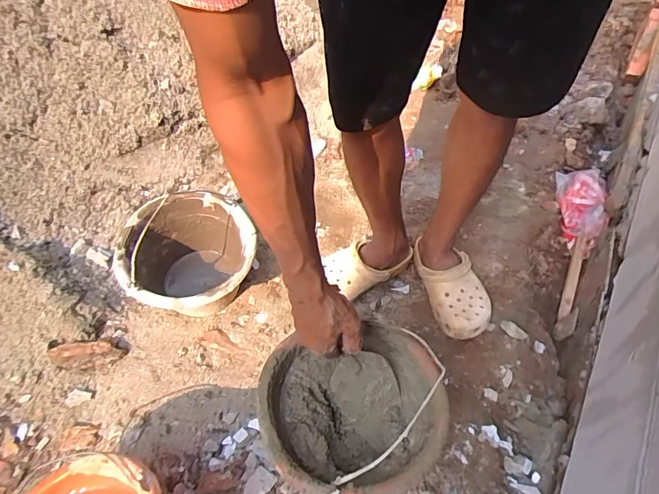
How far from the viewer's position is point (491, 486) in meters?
0.62

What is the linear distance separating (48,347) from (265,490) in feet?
1.53

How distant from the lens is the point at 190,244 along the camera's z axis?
888 millimetres

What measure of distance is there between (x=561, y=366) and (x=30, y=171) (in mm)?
1180

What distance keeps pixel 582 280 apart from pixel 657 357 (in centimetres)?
49.1

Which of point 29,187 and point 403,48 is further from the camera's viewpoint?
point 29,187

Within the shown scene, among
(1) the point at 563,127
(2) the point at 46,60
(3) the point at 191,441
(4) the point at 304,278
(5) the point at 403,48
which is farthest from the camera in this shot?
(1) the point at 563,127

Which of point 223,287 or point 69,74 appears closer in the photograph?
point 223,287

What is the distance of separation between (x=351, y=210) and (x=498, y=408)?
551 millimetres

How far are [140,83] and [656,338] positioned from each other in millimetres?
1039

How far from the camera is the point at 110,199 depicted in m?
0.95

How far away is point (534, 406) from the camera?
0.73 metres

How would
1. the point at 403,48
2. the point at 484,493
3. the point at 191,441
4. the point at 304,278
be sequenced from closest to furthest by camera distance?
the point at 304,278 < the point at 403,48 < the point at 484,493 < the point at 191,441

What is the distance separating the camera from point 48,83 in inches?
34.71

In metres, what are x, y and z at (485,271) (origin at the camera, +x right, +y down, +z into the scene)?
(0.333, 0.052, 0.892)

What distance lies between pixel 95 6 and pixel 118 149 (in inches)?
11.85

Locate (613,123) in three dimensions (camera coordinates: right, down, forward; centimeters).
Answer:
(91.0, -39.7, 133.8)

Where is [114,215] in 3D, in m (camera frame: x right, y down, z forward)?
(-0.487, -0.072, 0.944)

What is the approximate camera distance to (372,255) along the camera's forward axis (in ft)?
2.71

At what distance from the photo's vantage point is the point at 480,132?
63.5 centimetres

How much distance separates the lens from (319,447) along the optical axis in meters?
0.55

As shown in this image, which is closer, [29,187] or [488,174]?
[488,174]

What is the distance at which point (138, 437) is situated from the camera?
0.69 metres
